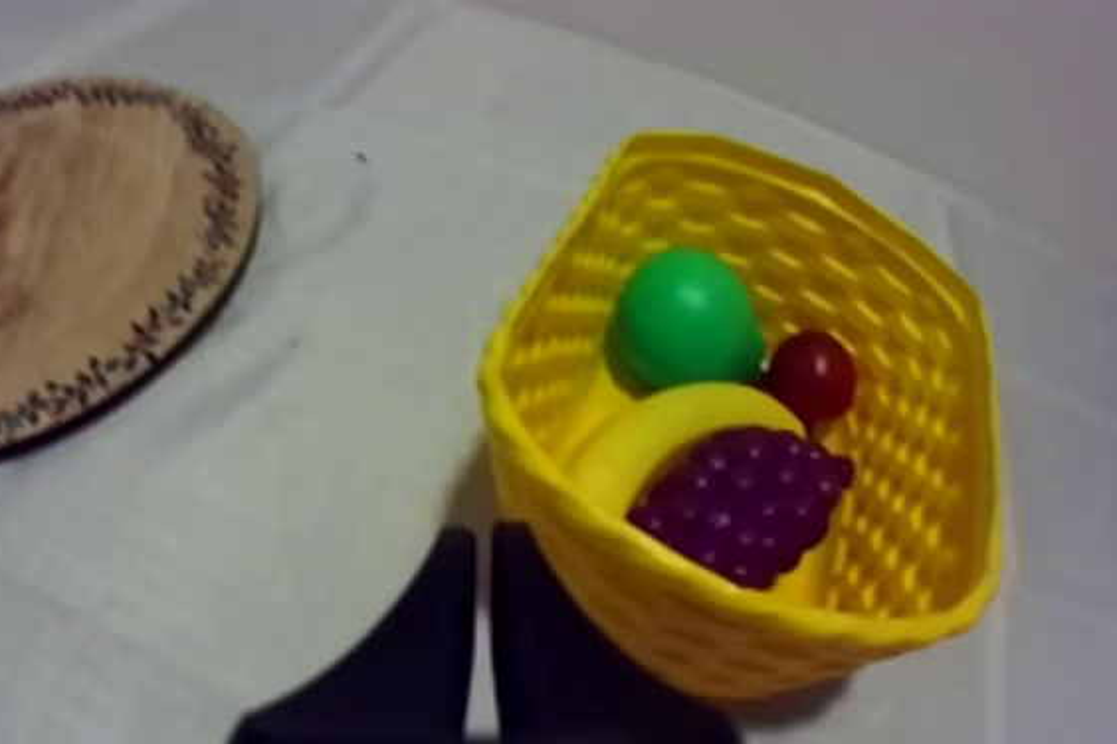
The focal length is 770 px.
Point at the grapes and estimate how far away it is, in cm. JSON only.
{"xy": [743, 501], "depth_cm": 27.8}
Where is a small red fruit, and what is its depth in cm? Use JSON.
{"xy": [811, 374], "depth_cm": 34.2}
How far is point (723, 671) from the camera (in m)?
0.22
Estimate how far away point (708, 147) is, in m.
0.33
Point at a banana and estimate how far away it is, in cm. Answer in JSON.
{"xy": [660, 430], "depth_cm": 31.5}
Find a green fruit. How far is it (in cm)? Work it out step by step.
Location: (686, 317)
Edges: (611, 323), (753, 310)
Span in pixels = sqrt((753 - 611)^2 + (323 - 310)^2) = 143 px
Real span: about 6.6 cm
Depth = focal length * real span / span in pixels = 770 * 6.6 / 143 = 35.5 cm
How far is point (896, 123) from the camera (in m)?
0.58
